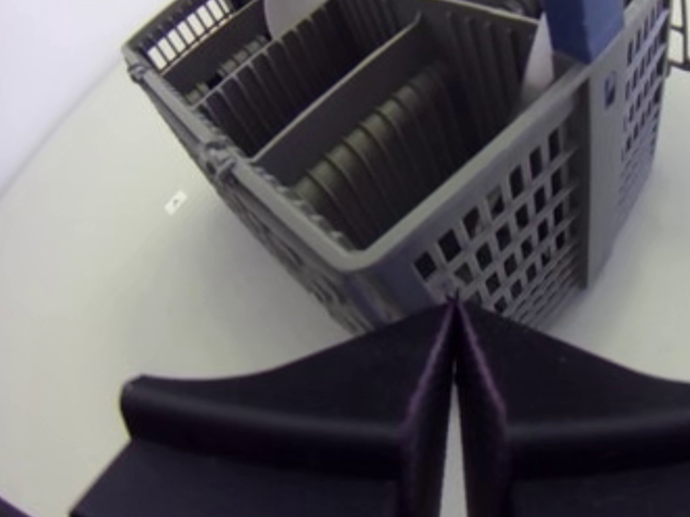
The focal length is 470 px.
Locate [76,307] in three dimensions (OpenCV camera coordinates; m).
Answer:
(-0.208, 0.044, 0.320)

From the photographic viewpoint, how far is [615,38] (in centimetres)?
9.8

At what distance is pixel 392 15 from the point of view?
0.159 metres

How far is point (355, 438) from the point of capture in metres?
0.043

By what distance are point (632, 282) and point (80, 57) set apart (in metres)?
0.671

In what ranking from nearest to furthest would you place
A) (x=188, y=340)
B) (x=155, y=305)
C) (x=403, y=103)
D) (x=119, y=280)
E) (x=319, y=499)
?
(x=319, y=499)
(x=403, y=103)
(x=188, y=340)
(x=155, y=305)
(x=119, y=280)

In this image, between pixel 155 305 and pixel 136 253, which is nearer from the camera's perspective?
pixel 155 305

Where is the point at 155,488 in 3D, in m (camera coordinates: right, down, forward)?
(-0.021, 0.024, 0.043)

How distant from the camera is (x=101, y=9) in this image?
522 millimetres

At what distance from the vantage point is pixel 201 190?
32.0 centimetres

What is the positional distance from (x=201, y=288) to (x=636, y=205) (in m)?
0.237

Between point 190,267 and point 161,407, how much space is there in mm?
250

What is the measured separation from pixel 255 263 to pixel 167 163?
0.155 metres

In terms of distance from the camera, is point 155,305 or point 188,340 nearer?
point 188,340

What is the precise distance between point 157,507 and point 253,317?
0.207 metres

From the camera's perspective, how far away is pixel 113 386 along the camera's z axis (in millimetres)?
264

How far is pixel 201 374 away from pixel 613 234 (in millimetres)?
212

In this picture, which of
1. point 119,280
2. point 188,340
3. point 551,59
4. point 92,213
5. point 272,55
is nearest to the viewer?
point 551,59

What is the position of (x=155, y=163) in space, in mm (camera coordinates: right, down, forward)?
(-161, -72, 369)

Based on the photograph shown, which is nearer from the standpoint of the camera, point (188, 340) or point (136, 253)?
point (188, 340)

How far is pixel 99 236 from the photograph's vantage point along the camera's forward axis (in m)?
0.352

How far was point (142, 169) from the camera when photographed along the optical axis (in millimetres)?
372

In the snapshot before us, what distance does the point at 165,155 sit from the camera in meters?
0.367
